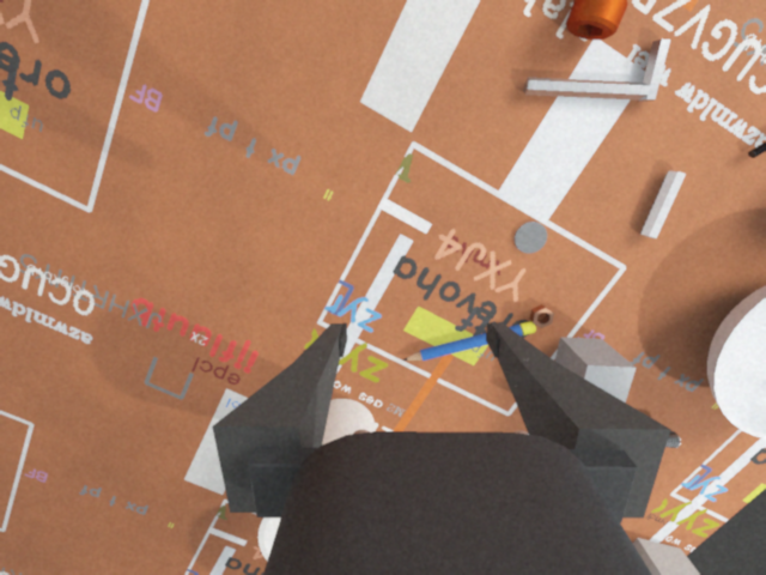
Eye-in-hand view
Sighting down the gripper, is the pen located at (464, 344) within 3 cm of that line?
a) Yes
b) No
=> b
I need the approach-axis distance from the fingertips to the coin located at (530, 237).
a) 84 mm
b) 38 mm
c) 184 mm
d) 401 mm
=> a
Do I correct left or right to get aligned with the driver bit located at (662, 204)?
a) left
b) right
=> b
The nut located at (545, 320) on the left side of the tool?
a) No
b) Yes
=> a
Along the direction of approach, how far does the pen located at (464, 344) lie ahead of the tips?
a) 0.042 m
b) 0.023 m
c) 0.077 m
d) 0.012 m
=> c
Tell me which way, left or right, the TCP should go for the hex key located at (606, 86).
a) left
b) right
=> b
